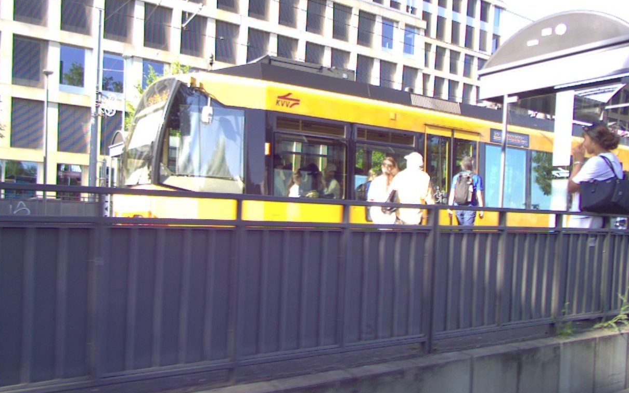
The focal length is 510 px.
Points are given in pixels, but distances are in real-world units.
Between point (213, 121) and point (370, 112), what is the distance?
118 inches

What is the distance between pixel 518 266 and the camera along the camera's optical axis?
13.2 ft

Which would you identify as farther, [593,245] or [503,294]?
[593,245]

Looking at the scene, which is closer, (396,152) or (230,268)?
(230,268)

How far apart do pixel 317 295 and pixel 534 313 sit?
82.9 inches

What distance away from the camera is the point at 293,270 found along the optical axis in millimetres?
2784

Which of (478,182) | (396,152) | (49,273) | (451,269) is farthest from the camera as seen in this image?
(478,182)

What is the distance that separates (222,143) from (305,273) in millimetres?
5242

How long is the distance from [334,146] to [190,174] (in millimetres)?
5033

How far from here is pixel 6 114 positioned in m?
29.9

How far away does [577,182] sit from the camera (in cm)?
463

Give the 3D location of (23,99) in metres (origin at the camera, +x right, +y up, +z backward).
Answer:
(-18.17, 5.82, -30.64)

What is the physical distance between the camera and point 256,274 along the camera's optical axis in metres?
2.67

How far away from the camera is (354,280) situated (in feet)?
9.97

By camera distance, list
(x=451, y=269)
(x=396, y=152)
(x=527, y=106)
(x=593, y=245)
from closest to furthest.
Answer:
1. (x=451, y=269)
2. (x=593, y=245)
3. (x=396, y=152)
4. (x=527, y=106)

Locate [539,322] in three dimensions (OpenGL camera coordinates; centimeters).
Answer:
(182, -99, -433)

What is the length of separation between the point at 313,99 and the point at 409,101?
2.44 metres

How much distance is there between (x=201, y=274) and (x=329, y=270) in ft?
2.63

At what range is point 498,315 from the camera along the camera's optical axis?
386 centimetres

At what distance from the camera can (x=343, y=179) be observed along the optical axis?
8.94 m

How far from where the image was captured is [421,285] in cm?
337

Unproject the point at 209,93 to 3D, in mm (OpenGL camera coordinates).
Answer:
(-1577, 1482, -7625)

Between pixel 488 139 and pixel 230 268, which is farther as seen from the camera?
pixel 488 139
